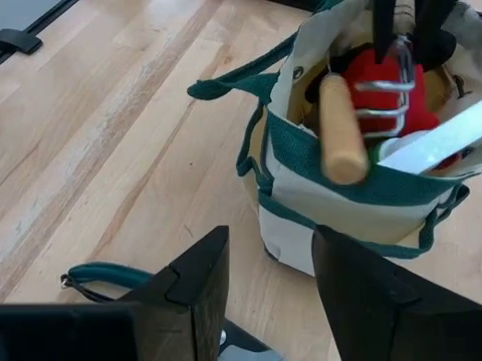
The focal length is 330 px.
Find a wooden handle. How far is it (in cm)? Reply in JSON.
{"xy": [346, 165], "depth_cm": 14.0}
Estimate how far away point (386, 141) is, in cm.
15.2
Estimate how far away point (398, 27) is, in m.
0.18
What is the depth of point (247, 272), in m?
0.26
